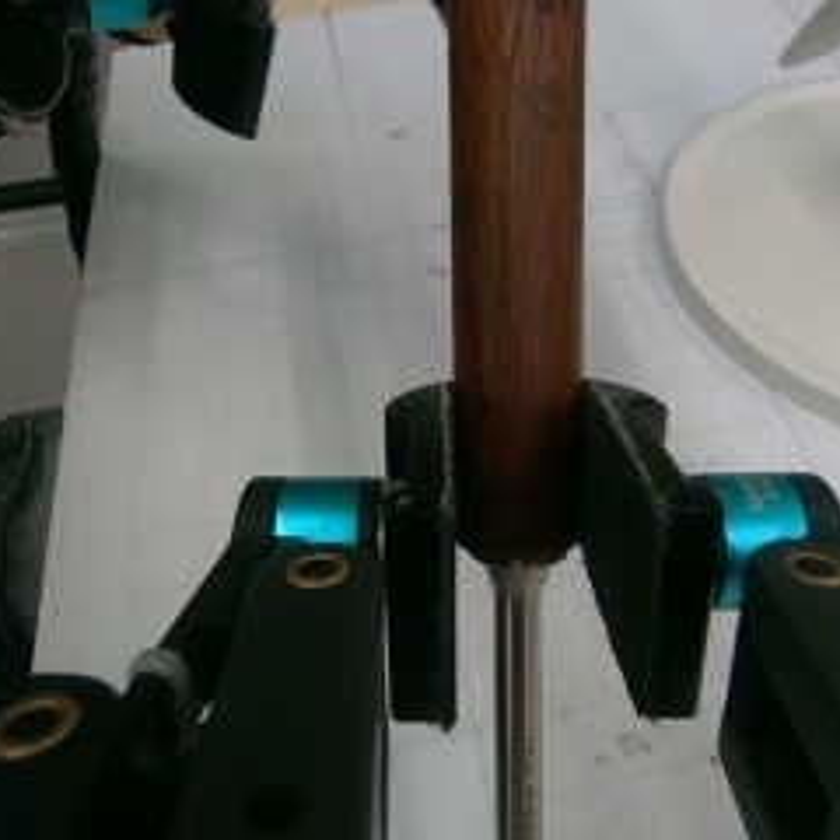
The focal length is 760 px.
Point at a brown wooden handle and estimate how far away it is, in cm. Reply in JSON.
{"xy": [516, 264], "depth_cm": 8.8}
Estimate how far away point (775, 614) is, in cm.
6.4
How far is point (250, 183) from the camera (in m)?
0.352
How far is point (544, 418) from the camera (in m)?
0.091
